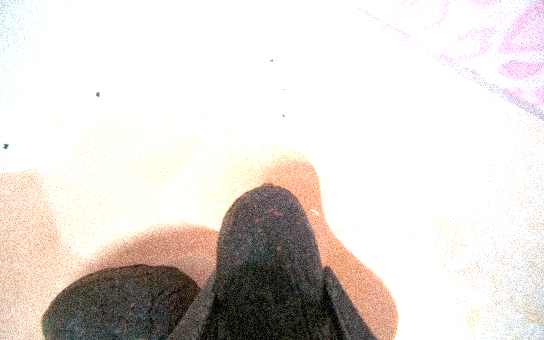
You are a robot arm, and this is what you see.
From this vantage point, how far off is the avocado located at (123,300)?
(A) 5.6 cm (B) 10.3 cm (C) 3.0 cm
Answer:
(B) 10.3 cm
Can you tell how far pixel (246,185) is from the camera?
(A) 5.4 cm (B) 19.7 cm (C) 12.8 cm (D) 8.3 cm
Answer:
(C) 12.8 cm
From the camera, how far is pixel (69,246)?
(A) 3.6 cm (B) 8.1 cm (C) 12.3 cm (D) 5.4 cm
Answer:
(C) 12.3 cm
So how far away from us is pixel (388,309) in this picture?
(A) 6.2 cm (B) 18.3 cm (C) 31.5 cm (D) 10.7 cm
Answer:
(D) 10.7 cm
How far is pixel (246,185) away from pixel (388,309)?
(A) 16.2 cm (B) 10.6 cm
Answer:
(B) 10.6 cm
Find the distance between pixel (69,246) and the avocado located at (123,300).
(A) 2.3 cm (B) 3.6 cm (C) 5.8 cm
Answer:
(C) 5.8 cm
